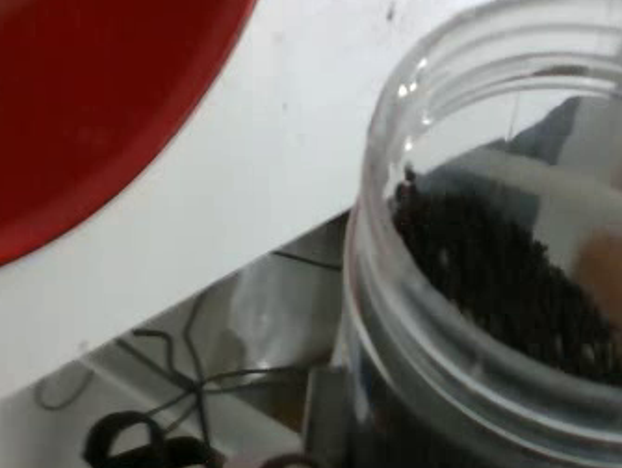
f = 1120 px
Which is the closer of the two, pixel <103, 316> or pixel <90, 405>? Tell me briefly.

Of pixel <103, 316> and pixel <90, 405>, nearest the camera position is pixel <103, 316>.

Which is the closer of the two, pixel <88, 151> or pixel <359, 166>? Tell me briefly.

Of pixel <88, 151> and pixel <359, 166>, nearest the camera position is pixel <88, 151>.

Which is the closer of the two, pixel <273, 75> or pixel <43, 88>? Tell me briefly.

Of pixel <273, 75> and pixel <43, 88>, nearest the camera position is pixel <43, 88>.

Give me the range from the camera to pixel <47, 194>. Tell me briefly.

Pixel <47, 194> lies at roughly 23.2 centimeters from the camera.

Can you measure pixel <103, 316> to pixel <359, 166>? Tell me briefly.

Between pixel <103, 316> and pixel <359, 166>, the distance is 14.9 centimeters.

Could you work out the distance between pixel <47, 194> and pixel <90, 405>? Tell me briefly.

The estimated distance from pixel <90, 405> to pixel <47, 194> is 116.8 centimeters.

